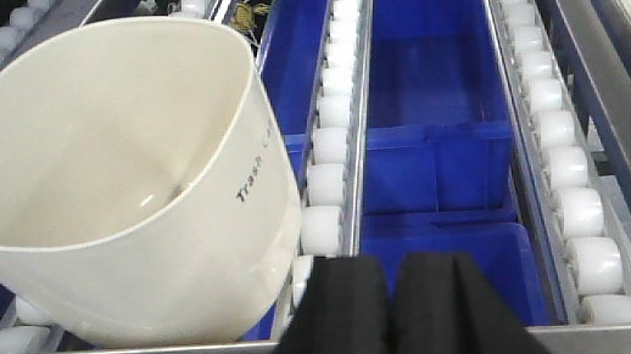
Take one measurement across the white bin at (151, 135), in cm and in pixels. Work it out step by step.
Physical span ≈ 15.4 cm
Edge pixels: (151, 17), (151, 346)
Apparent span = 346 - 17 = 329 px
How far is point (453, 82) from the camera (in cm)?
94.9
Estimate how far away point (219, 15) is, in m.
0.58
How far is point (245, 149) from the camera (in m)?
0.25
